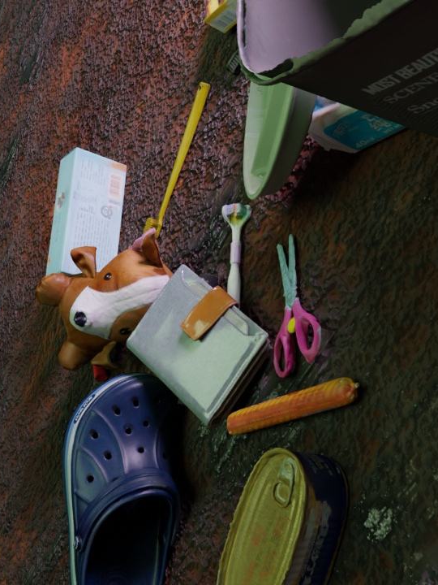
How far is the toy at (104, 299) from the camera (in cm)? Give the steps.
Endpoints: (38, 301), (161, 258)
Physical span: about 14.2 cm
Span in pixels = sqrt((161 - 38)^2 + (301 - 258)^2) = 130 px
Focal length: about 740 px
Distance from the camera = focal length * physical span / span in pixels = 740 * 14.2 / 130 = 80.8 cm
